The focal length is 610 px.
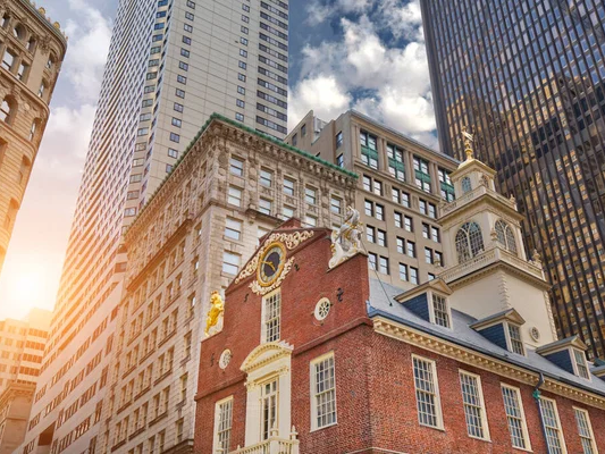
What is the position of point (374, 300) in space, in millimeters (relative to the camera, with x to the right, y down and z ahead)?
(3283, 3358, 28046)

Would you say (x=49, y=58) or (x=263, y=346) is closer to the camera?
(x=263, y=346)

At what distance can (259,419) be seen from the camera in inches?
1119

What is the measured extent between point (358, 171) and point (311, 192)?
1041 cm

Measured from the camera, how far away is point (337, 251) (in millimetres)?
27956

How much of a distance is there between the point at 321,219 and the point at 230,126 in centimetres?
1327

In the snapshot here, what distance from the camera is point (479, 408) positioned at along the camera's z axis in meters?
27.2

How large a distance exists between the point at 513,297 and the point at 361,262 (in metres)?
18.7

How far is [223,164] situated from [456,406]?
125 feet

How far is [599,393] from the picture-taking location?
33.5 metres

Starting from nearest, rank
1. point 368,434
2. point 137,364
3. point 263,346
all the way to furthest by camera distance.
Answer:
point 368,434
point 263,346
point 137,364

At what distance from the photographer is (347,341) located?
25.1 metres

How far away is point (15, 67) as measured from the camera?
170ft

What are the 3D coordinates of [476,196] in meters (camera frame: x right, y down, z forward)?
(12.93, -2.24, 45.33)

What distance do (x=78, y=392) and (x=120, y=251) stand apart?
1829cm

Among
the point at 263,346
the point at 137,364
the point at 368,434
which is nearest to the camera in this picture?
the point at 368,434

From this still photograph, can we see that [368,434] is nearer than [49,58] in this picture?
Yes

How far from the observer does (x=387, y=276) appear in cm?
6788

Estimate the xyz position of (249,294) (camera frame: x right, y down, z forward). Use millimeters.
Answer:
(-2884, 3654, 33226)

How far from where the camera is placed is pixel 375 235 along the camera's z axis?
70649 millimetres

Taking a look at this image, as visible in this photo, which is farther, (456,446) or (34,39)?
(34,39)

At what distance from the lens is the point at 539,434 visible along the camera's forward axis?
29.3 meters

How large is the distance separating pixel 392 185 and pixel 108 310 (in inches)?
1525
